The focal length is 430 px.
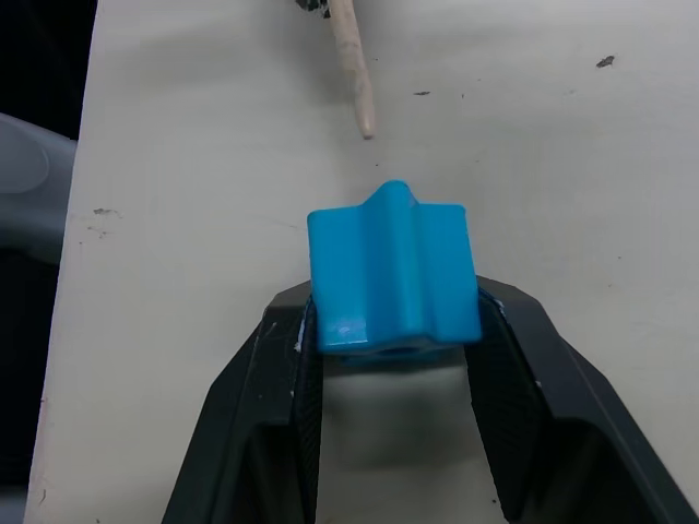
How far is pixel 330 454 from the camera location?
0.293 ft

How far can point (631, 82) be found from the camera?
5.08 inches

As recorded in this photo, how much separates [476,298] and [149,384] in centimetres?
7.5

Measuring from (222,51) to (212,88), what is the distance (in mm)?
16

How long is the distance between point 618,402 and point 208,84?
0.14 metres

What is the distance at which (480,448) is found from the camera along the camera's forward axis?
0.09 metres

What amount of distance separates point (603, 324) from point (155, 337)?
10.7 centimetres

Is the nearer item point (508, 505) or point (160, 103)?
point (508, 505)

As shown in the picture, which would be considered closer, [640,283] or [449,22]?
[640,283]

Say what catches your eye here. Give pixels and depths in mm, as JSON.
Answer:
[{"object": "cyan block", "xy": [393, 282], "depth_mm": 73}]

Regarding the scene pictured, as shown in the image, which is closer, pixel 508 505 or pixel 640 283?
pixel 508 505

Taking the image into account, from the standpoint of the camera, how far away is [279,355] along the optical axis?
2.64 inches

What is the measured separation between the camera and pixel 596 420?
58 mm

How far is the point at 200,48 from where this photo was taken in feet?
0.46

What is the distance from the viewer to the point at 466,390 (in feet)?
0.30

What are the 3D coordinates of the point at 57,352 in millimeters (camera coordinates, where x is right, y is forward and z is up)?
(-70, 101, -22)

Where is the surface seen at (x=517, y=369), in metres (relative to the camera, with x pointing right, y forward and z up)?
(0.026, 0.065, -0.017)

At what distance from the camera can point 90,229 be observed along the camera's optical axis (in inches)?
4.52
